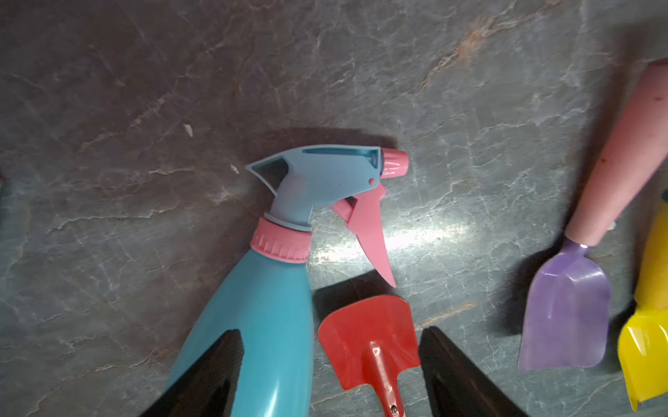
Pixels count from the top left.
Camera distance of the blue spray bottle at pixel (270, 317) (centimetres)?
11.0cm

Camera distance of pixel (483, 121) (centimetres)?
13.9cm

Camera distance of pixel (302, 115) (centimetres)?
12.8cm

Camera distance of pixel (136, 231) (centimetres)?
14.0cm

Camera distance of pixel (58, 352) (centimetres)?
16.3cm

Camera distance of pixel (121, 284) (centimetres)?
15.1cm

